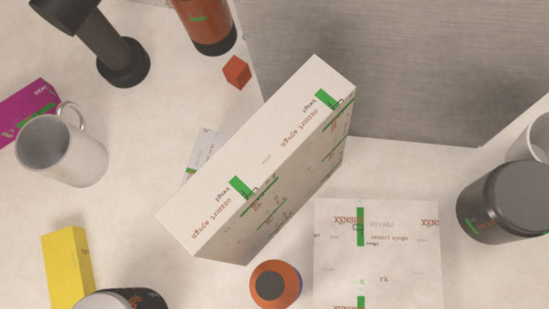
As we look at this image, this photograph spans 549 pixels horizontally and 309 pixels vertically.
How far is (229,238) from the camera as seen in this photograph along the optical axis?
41.4cm

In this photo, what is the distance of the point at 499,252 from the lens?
0.590 metres

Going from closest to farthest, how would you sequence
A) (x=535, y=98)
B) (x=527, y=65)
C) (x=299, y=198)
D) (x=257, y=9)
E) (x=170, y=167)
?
(x=257, y=9), (x=527, y=65), (x=535, y=98), (x=299, y=198), (x=170, y=167)

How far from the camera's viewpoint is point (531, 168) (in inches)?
19.22

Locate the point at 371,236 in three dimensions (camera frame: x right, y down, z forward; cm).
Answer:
(13.1, 11.2, 59.0)

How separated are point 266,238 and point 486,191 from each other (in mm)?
276

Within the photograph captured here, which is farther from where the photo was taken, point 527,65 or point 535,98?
point 535,98

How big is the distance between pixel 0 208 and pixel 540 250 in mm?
794

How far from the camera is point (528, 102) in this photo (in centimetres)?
46.9

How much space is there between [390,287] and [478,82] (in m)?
0.284

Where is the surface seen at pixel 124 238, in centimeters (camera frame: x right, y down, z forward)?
(-22.4, 12.5, 64.7)

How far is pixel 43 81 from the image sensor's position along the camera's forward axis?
698 mm

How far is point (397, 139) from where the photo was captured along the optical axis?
64.2 cm

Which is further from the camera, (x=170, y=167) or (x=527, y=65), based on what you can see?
(x=170, y=167)

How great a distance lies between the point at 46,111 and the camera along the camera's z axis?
0.696m

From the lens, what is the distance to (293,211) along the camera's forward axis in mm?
597

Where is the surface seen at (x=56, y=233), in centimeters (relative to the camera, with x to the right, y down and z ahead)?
(-31.1, 11.2, 62.0)

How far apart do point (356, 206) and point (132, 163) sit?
34.9cm

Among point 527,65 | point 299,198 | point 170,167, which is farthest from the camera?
point 170,167

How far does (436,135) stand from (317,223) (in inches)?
8.12

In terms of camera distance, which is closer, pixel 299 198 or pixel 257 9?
pixel 257 9

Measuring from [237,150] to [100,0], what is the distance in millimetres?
330

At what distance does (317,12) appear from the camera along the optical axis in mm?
365
